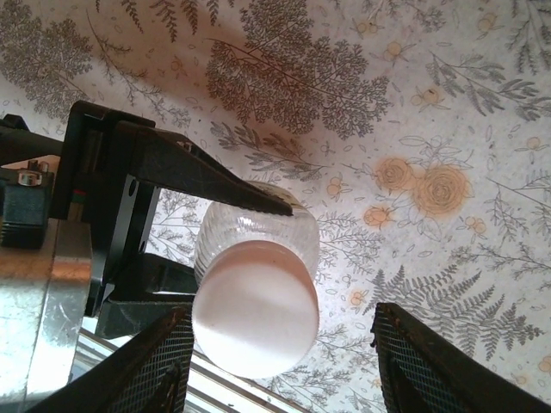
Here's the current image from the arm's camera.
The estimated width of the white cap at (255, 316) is 3.8 cm.
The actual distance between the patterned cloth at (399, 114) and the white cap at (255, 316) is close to 23.0 cm.
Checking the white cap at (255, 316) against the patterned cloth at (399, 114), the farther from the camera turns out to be the patterned cloth.
